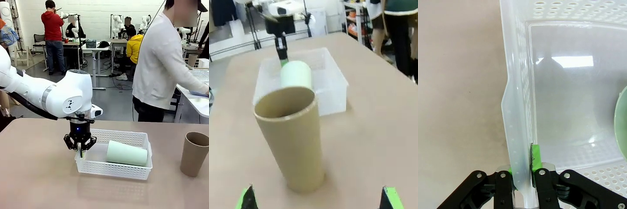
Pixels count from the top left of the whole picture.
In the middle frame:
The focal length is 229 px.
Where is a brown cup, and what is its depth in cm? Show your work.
Pixel: (292, 142)
Edges: (267, 143), (320, 136)
Apparent size = √((320 - 267)² + (143 - 136)²) = 53 px
Physical size ≈ 7.2 cm
Distance from the camera = focal length × physical size / apparent size = 229 × 7.2 / 53 = 31.1 cm
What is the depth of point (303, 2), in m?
3.643
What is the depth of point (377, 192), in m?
0.340
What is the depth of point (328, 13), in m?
3.882
